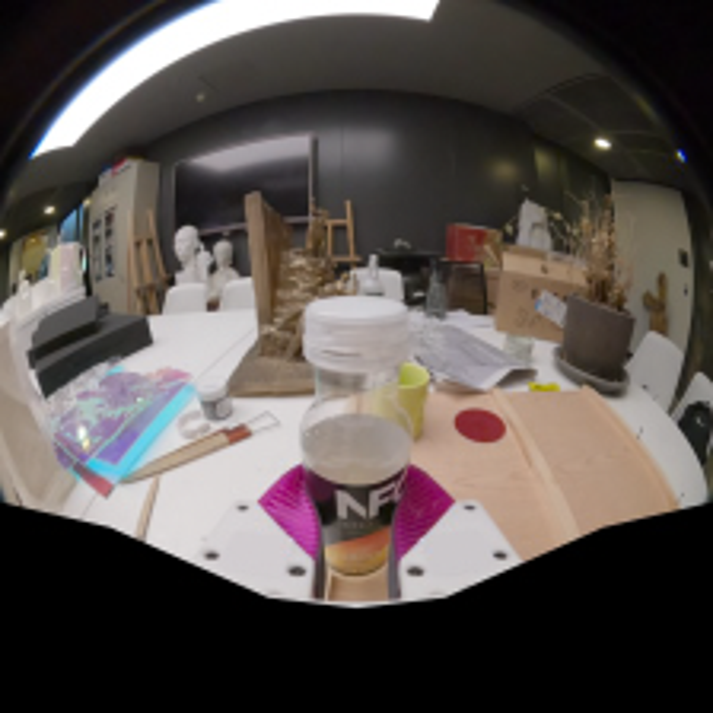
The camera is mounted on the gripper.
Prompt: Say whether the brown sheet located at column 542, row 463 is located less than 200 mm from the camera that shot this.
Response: No.

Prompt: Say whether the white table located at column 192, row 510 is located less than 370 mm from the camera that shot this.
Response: Yes.

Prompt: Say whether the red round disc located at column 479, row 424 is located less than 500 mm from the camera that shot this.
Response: Yes.

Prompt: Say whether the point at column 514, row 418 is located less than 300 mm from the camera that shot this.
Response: No.

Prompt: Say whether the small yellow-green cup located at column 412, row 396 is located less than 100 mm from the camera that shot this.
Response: No.

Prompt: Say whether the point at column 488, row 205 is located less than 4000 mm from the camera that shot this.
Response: Yes.

